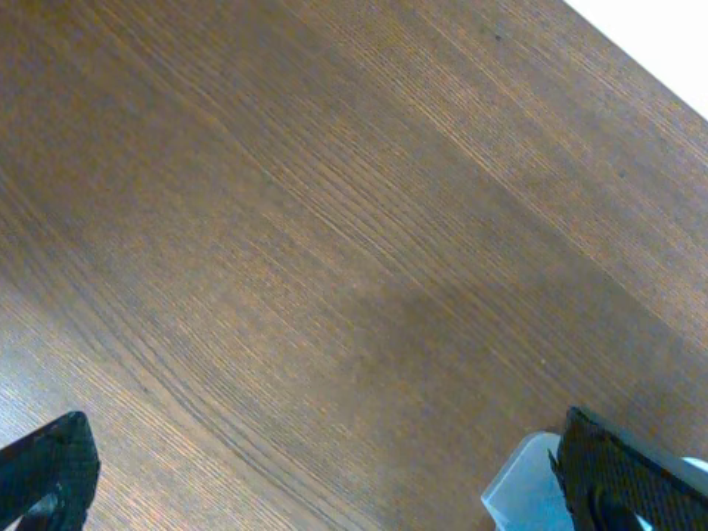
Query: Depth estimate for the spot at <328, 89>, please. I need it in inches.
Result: Approximately 13.7 in.
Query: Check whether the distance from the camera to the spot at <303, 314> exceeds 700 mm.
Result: No
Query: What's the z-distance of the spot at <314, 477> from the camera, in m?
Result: The depth is 0.327 m.
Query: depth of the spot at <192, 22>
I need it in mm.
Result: 341 mm, roughly.
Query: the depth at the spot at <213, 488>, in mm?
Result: It's roughly 319 mm from the lens.
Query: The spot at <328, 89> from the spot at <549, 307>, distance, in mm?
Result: I get 227 mm.
